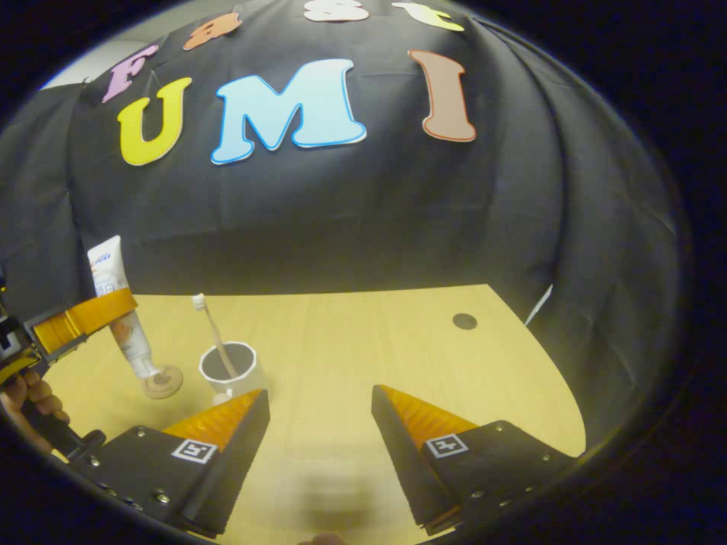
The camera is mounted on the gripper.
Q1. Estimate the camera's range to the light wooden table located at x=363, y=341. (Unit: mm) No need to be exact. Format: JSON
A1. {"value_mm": 437}

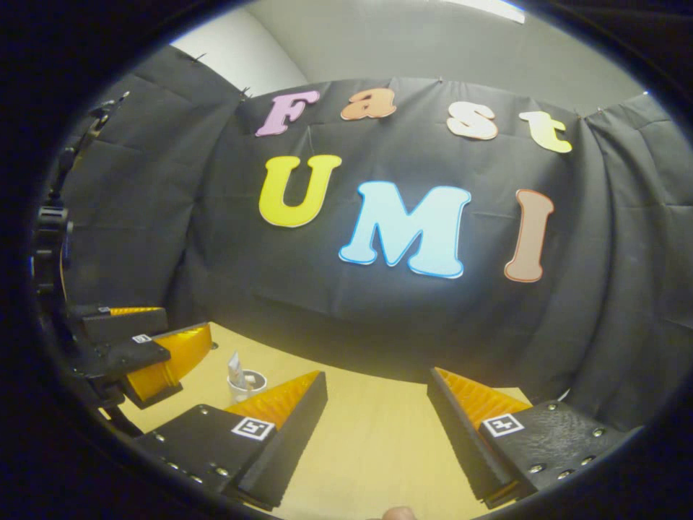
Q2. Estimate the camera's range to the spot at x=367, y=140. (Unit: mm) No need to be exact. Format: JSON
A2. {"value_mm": 744}

